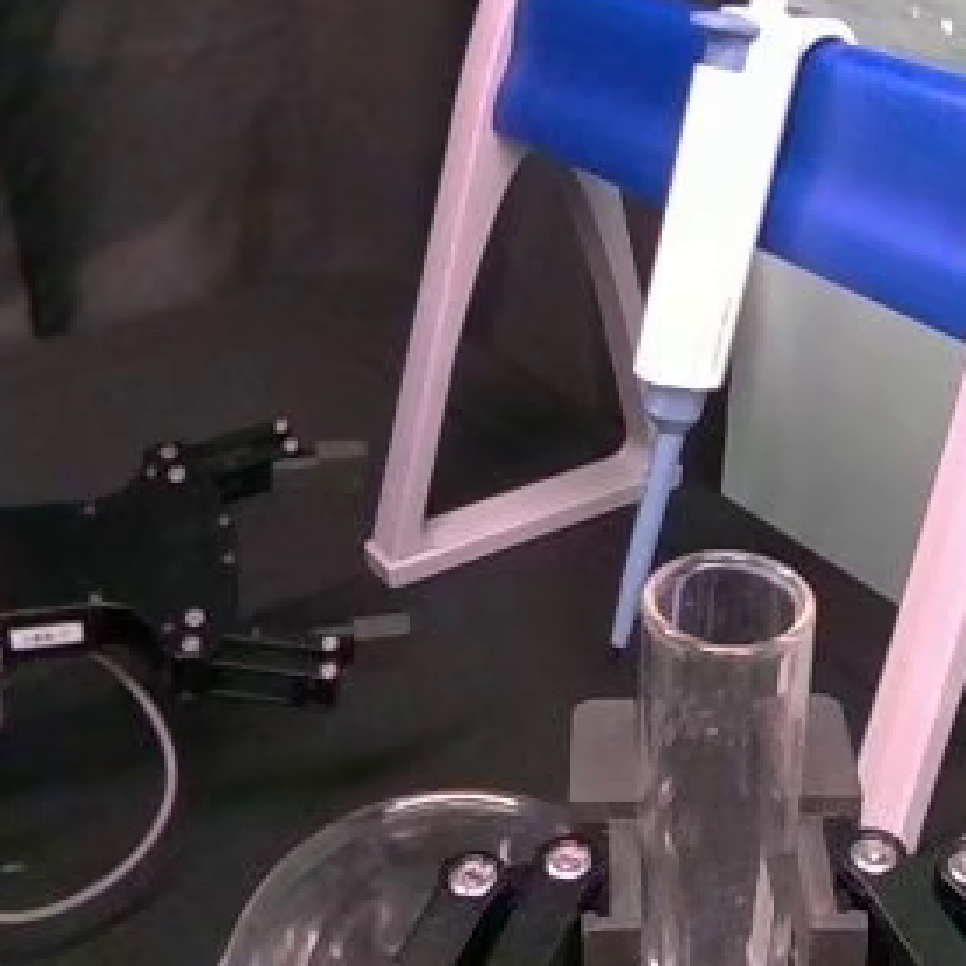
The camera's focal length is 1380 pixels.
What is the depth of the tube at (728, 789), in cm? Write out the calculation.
Actual size ≈ 1.6 cm
Endpoints: (642, 787), (800, 792)
Size in pixels = √((800 - 642)² + (792 - 787)²) = 158 px
Depth = focal length · actual size / size in pixels = 1380 · 1.6 / 158 = 14.0 cm
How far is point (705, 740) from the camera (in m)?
0.137
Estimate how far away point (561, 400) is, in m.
0.780
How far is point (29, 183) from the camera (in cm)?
80.5
